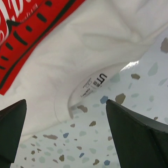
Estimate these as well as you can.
Lateral offset, tool tip to the labelled collar located at (92, 85) (cm)?
4.0 centimetres to the right
How far ahead of the fingertips, along the approach axis, is the labelled collar located at (92, 85) (cm)?
approximately 5.4 centimetres
